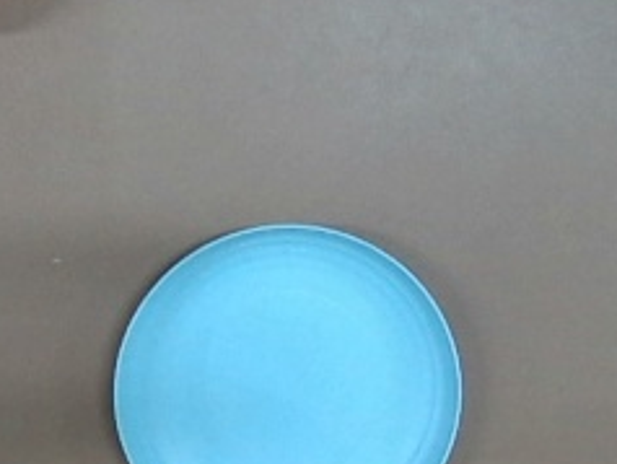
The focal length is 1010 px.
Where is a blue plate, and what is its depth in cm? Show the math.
Location: (289, 387)
Endpoints: (115, 392), (460, 392)
Size in the image = 460 - 115 = 345 px
Real size ≈ 20.2 cm
Distance from the camera = focal length * real size / size in the image = 1010 * 20.2 / 345 = 59.1 cm
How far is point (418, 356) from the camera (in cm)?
59.4
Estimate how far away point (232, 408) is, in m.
0.599
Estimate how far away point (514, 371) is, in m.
0.600
